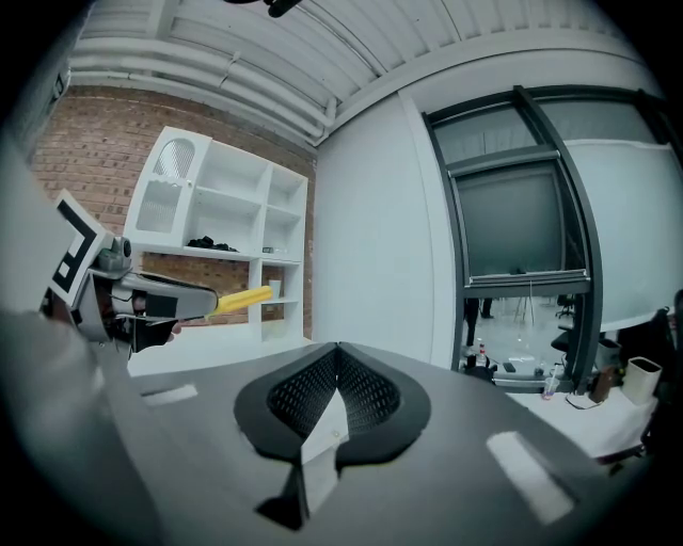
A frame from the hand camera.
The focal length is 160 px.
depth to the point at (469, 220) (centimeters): 91.2
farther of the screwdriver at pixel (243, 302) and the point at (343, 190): point at (343, 190)
